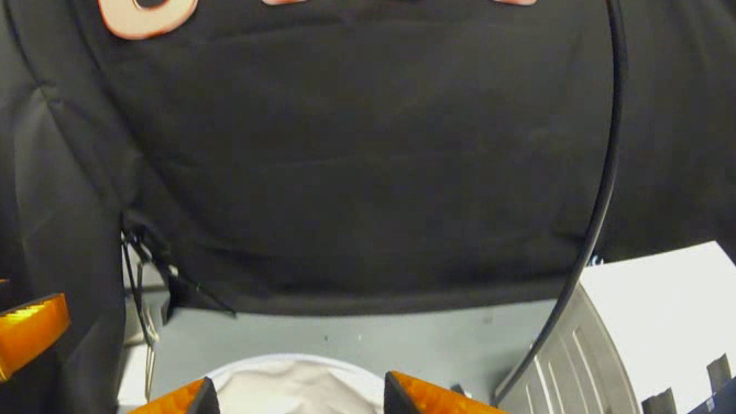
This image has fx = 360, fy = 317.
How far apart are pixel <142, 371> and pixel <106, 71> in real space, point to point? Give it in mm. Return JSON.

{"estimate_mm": 1017}

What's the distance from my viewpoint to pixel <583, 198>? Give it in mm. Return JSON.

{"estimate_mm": 998}

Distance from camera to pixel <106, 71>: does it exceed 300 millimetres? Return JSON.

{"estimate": true}

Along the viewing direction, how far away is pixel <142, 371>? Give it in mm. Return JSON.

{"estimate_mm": 786}

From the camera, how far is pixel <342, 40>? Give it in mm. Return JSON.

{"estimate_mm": 745}

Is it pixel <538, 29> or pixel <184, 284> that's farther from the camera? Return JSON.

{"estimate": "pixel <184, 284>"}

